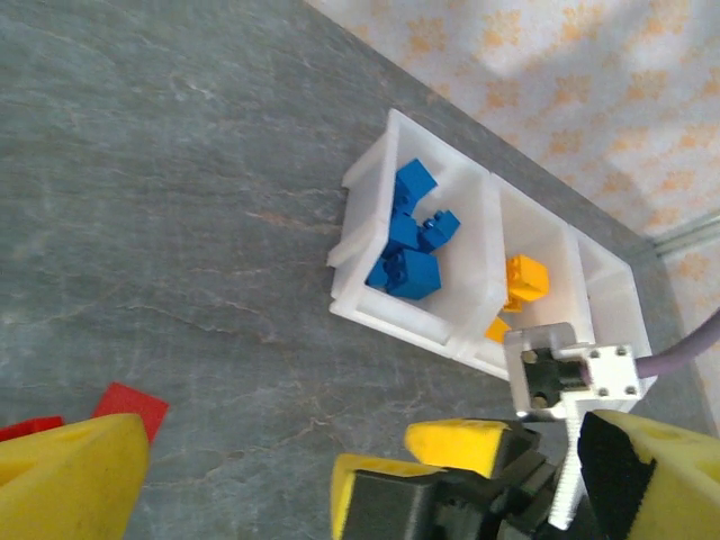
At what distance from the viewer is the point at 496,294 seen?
14.10 inches

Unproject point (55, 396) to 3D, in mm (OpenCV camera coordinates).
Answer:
(-161, 68, 237)

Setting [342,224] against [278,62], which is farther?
[278,62]

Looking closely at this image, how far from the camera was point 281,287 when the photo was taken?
342mm

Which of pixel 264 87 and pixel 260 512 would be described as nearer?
pixel 260 512

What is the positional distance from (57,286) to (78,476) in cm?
22.5

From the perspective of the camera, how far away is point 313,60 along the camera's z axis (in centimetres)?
47.7

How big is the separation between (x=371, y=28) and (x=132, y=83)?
33.4 centimetres

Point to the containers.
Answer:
(358, 225)

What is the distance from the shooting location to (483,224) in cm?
39.5

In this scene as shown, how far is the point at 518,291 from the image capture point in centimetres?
44.6

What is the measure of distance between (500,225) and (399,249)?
0.09m

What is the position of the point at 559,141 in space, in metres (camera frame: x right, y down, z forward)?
(0.321, -0.203, 0.687)

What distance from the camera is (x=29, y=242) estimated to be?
0.26m

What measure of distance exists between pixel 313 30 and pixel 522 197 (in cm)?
29.8

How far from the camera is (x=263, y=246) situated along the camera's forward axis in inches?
13.71

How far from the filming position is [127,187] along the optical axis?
305mm

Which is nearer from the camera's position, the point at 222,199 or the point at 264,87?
the point at 222,199
